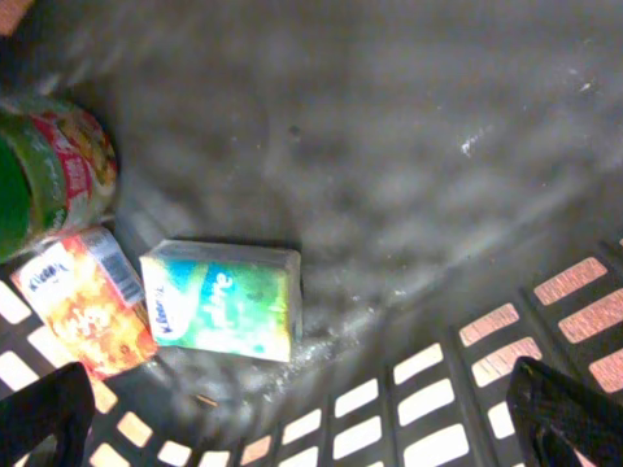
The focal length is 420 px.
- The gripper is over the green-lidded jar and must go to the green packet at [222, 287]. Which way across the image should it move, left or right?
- right
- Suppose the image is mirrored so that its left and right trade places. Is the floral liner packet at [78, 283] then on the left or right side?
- right
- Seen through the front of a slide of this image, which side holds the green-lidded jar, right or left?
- left
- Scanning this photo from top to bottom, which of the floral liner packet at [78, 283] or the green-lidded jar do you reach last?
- the floral liner packet
